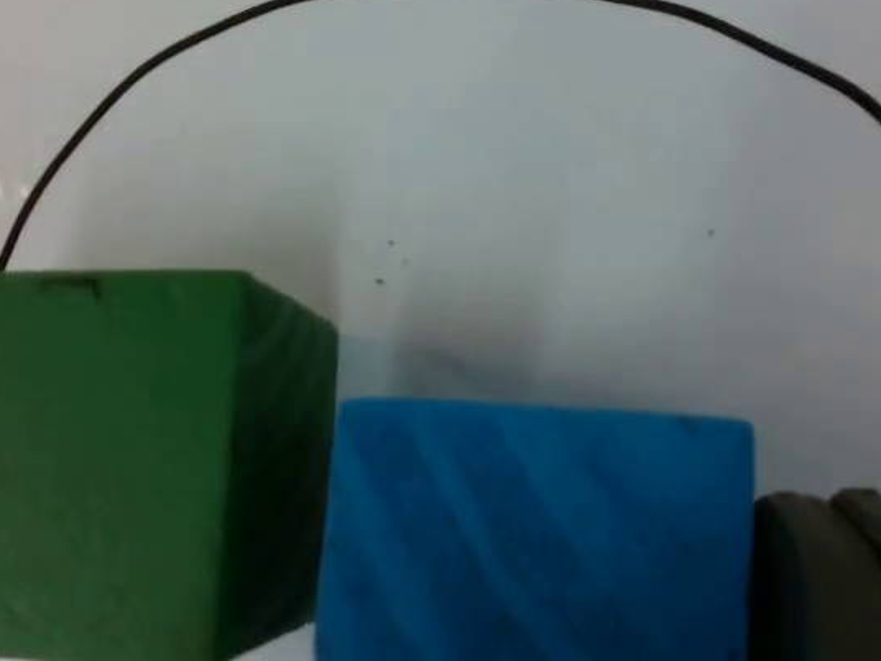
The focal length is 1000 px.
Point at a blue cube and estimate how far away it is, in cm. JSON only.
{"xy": [538, 528], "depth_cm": 11.6}
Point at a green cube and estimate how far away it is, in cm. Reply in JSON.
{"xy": [92, 462], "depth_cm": 12.5}
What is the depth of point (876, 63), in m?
0.172
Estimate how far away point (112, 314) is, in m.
0.129
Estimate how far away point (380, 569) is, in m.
0.117
